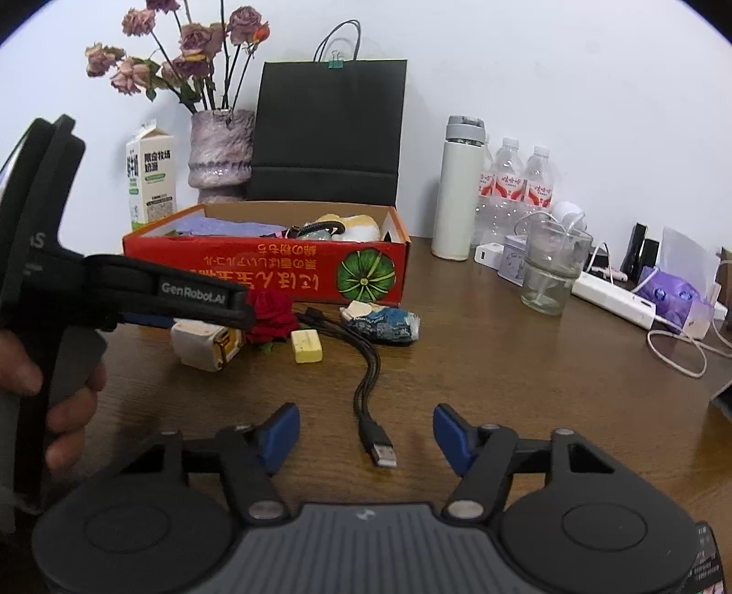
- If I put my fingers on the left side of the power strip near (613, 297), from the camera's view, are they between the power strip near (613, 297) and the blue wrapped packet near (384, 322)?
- yes
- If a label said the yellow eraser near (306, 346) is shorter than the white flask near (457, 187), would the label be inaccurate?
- no
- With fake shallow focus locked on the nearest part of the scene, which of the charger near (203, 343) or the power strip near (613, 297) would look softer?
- the power strip
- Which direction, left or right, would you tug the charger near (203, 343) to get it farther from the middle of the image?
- left
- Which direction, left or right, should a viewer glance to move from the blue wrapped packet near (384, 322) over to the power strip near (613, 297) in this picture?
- right
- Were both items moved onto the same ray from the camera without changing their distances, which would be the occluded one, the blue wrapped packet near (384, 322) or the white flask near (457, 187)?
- the white flask
